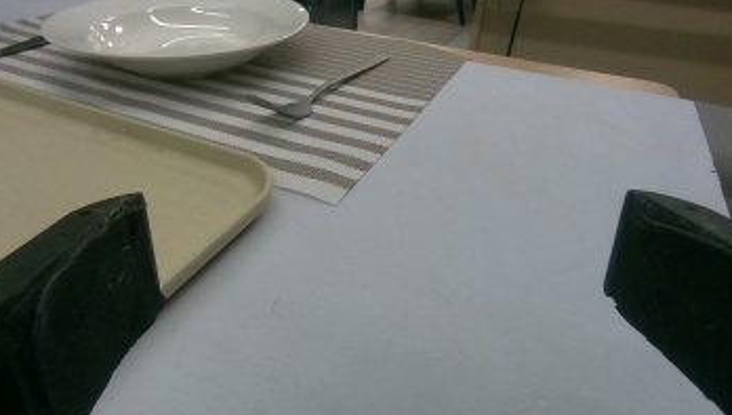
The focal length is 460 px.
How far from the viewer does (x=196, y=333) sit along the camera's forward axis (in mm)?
169

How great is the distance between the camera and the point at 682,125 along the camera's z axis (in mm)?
337

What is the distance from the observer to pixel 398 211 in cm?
23.7

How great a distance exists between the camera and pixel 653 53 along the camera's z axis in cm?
130.8

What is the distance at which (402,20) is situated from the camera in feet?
10.569

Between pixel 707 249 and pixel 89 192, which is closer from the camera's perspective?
pixel 707 249

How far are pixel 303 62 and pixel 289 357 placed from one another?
12.23 inches

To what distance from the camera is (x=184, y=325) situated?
0.172m

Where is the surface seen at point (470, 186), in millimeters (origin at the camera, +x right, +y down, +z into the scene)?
(58, -12, 258)

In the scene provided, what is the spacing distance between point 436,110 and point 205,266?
21.1 cm

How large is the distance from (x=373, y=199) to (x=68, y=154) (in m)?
0.179

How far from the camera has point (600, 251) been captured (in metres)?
0.217

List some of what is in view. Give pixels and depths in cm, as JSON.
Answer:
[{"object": "fork", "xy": [320, 93], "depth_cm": 35.3}]

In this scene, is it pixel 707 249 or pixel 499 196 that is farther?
pixel 499 196

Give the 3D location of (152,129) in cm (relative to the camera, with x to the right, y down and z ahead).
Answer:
(-12.7, -4.6, 26.7)

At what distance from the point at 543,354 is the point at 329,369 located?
0.258ft

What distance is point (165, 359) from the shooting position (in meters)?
0.159

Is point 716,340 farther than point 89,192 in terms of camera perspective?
No
